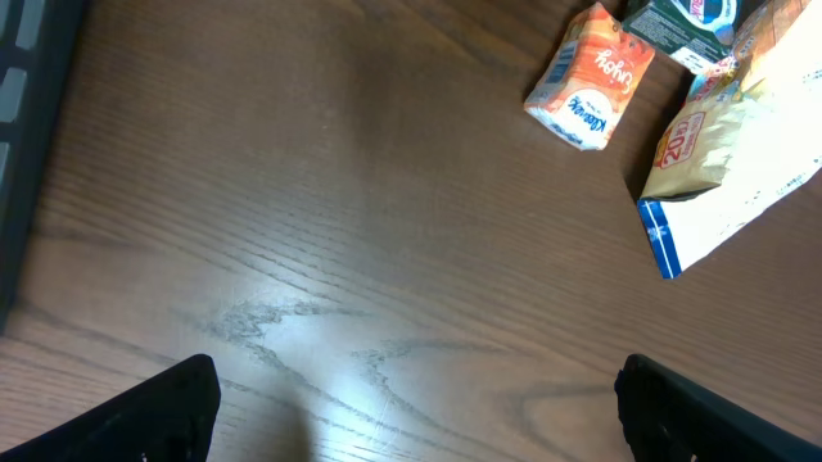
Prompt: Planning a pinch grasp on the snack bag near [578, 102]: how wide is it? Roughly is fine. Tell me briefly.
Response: The estimated width of the snack bag near [578, 102] is 0.05 metres.

